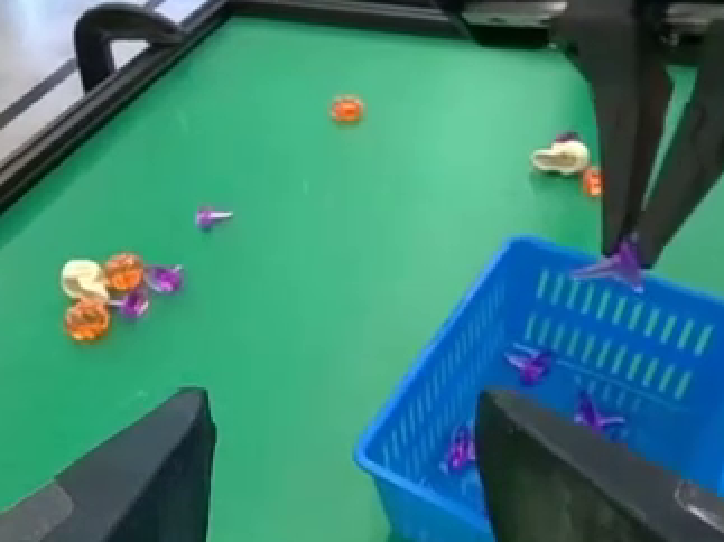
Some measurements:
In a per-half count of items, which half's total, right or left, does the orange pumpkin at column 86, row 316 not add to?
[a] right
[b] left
a

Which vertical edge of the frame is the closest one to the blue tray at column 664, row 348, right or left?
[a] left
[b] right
b

